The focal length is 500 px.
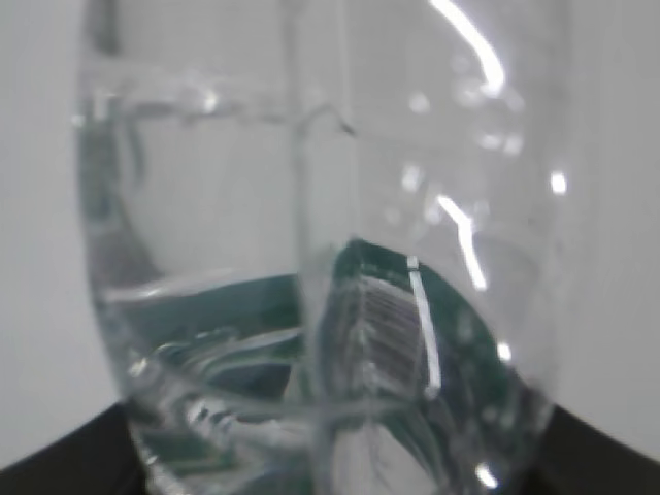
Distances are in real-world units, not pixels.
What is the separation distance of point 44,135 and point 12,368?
129mm

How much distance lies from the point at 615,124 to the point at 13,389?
13.46 inches

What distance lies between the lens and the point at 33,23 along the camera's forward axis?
0.286 meters

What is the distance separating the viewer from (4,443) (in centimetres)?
24.7

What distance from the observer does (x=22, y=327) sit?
0.266m

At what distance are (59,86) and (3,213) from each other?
0.094 m

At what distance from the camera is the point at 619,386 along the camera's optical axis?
0.254 m

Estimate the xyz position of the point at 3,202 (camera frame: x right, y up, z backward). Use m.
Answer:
(-0.165, 0.013, -0.256)

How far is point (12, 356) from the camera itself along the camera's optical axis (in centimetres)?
25.8

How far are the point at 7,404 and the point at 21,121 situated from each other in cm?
14.6

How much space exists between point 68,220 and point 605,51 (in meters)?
0.327

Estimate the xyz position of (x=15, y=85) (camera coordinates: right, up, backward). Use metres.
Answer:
(-0.167, 0.076, -0.269)

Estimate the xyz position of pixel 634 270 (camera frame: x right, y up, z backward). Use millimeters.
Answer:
(156, -21, -263)

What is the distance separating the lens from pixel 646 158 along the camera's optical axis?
267 millimetres

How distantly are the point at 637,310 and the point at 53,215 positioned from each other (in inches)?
12.76

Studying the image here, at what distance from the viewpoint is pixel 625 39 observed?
27.6 cm

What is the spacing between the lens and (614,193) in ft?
0.889

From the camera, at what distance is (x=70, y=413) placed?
305mm
